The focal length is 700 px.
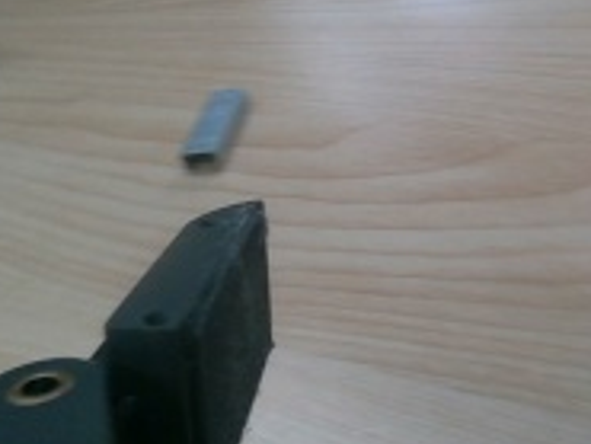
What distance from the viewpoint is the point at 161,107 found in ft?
0.910

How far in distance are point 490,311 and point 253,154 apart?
0.106 meters

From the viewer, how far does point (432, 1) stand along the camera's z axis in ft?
0.910

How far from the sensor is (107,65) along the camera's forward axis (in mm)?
318

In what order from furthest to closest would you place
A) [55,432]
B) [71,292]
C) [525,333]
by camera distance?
1. [71,292]
2. [525,333]
3. [55,432]

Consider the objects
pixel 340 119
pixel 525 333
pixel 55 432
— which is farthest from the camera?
pixel 340 119

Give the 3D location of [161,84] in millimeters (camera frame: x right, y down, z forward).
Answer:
(-53, -55, 291)

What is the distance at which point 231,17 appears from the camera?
319 mm

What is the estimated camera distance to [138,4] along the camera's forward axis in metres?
0.361

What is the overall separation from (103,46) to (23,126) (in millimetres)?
60

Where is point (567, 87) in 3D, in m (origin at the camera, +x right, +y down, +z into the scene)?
(0.086, -0.043, 0.210)

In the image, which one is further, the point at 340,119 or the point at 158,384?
the point at 340,119

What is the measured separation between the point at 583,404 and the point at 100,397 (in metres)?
0.103

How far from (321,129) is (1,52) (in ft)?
0.667

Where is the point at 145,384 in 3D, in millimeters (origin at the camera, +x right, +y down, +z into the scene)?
(-14, 16, 72)

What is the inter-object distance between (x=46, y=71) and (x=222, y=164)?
136 millimetres

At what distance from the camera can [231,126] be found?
0.805 feet

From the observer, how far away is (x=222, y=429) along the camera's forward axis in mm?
77

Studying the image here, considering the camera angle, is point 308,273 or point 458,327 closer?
point 458,327

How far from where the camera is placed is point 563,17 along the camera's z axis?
240 mm

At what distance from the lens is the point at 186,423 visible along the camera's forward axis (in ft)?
0.235

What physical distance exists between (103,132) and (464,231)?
0.505 ft

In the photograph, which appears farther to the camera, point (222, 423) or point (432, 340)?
point (432, 340)
